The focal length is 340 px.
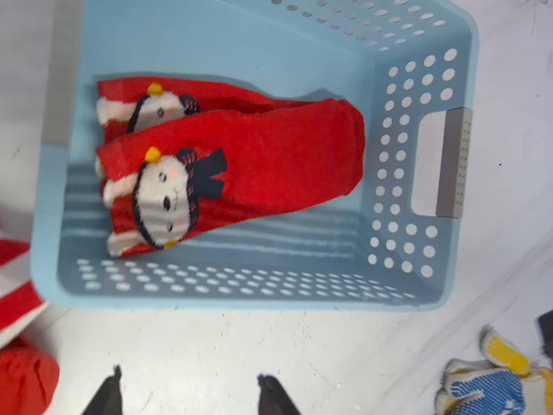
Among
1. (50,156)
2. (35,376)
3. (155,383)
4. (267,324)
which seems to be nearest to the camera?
(50,156)

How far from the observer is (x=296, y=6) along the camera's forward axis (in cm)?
26.9

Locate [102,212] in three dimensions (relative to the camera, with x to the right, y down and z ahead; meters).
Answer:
(-0.117, 0.003, 0.211)

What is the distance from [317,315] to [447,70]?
8.68 inches

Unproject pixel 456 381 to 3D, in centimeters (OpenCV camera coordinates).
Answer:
(19.7, 18.6, 45.1)

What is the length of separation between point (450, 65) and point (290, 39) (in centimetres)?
12.4

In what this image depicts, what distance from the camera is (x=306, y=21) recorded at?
0.945 ft

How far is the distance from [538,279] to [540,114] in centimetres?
21.6

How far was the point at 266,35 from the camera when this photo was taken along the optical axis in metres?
0.282

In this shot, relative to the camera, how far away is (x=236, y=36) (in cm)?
26.6

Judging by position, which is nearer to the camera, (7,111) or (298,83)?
(7,111)

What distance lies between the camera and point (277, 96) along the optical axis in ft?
0.958

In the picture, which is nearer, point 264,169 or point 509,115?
point 264,169

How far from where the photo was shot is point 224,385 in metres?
0.277

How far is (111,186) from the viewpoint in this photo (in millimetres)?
191

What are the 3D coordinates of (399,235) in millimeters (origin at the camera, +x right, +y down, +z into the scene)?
(100, 22, 326)

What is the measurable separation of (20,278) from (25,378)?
51 mm

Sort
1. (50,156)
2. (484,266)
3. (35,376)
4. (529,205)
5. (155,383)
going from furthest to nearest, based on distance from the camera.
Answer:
1. (529,205)
2. (484,266)
3. (155,383)
4. (35,376)
5. (50,156)

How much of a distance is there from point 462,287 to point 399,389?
0.143m

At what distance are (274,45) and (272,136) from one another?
77 mm

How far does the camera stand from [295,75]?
30.3cm

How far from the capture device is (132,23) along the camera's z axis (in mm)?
215

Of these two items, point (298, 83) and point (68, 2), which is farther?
point (298, 83)
